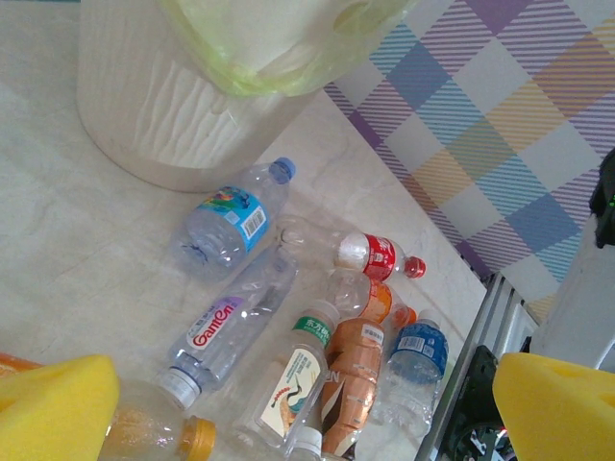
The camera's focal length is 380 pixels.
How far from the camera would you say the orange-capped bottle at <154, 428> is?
~0.271 m.
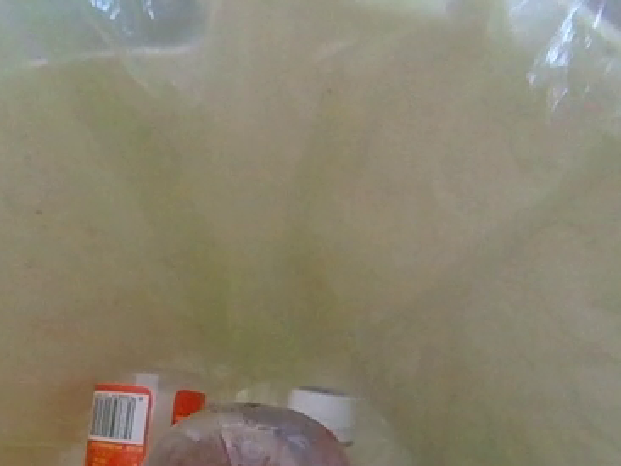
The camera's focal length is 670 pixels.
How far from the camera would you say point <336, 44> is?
~0.152 m.
